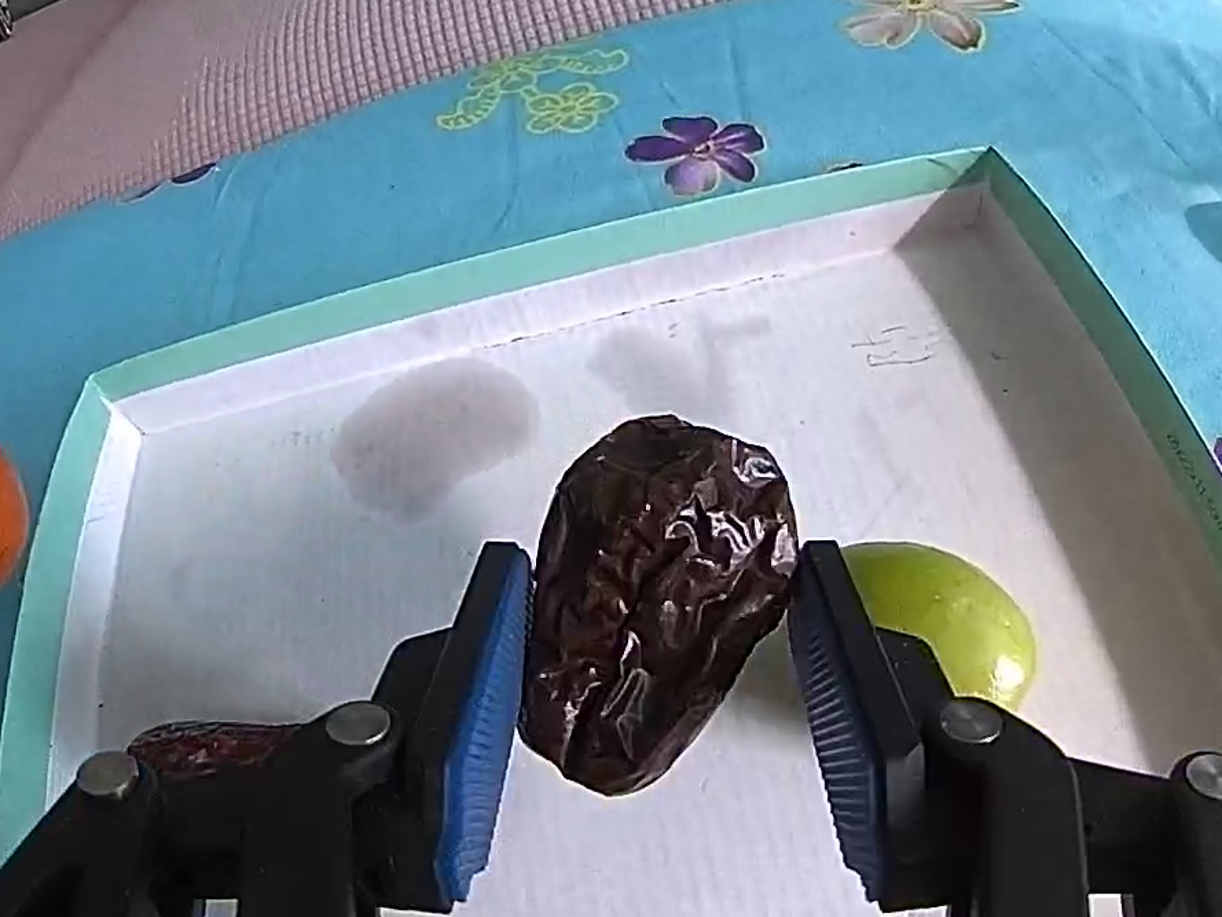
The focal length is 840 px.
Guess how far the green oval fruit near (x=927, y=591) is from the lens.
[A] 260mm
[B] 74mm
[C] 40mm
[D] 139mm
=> D
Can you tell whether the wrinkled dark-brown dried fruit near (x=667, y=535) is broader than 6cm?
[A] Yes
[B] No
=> B
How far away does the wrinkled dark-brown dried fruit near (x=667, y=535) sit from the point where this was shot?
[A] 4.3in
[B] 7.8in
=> A
